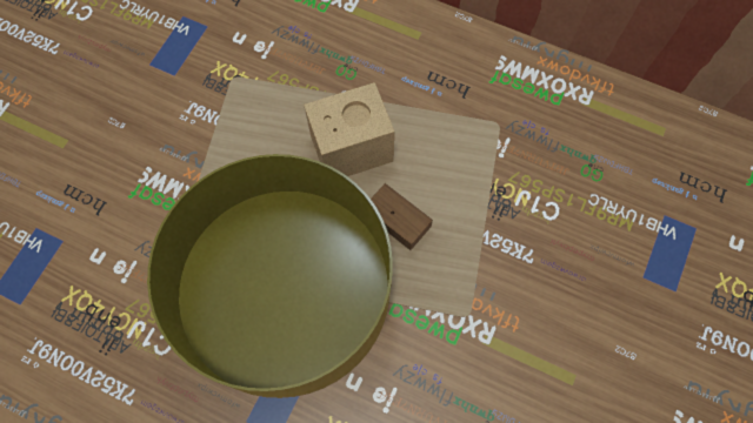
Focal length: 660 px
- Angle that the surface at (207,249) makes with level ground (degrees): 0
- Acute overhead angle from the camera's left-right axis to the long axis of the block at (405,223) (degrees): 40
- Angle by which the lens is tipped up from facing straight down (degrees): 20
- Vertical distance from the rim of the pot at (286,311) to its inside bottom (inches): 3.6
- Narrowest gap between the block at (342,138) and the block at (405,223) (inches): 1.2
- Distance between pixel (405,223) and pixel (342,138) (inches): 4.5
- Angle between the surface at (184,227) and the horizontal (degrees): 89
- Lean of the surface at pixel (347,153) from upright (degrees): 1
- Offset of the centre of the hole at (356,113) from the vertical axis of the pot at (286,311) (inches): 7.4
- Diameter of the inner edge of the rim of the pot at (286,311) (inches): 9.0
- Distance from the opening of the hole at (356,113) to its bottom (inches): 0.3
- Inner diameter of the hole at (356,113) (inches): 1.2
